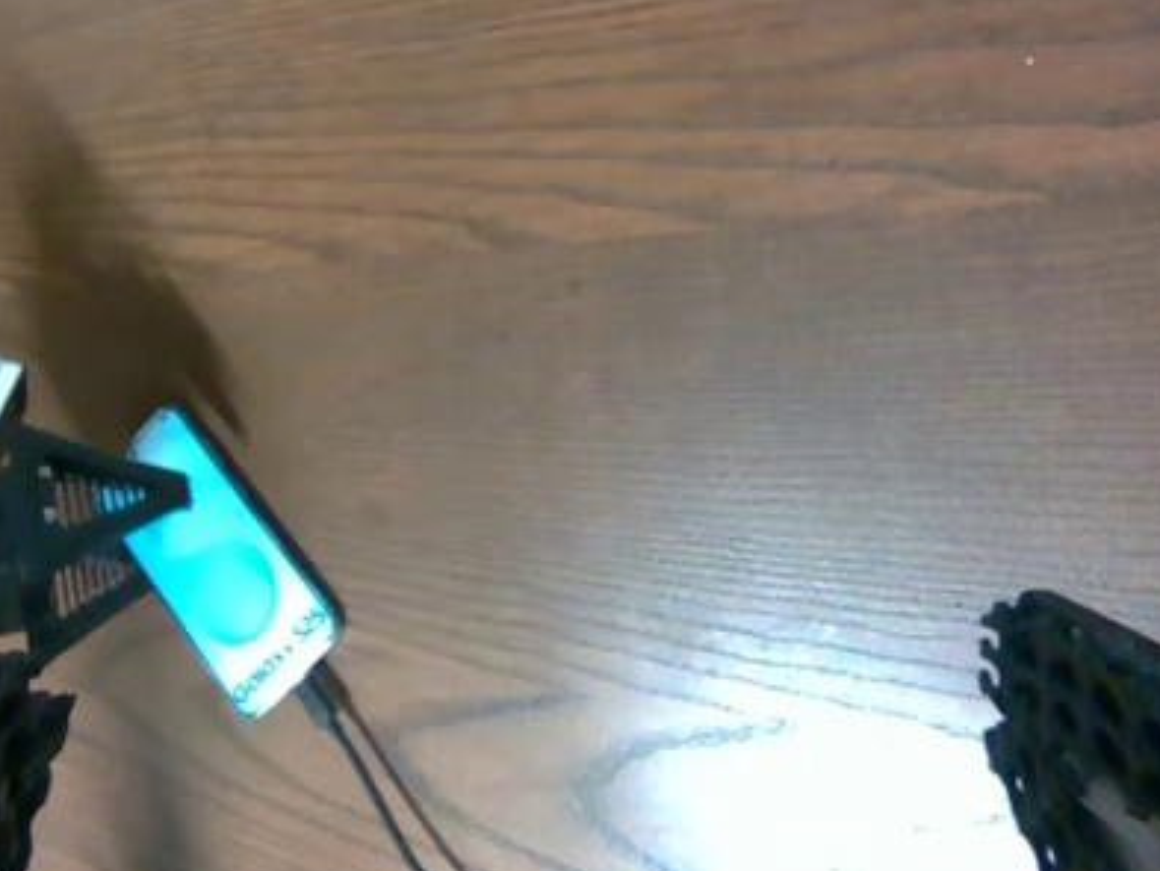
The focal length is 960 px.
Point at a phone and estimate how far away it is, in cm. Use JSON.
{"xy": [234, 580], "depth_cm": 45.6}
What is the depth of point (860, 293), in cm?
32.4
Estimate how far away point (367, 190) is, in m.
0.424
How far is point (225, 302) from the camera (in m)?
0.469
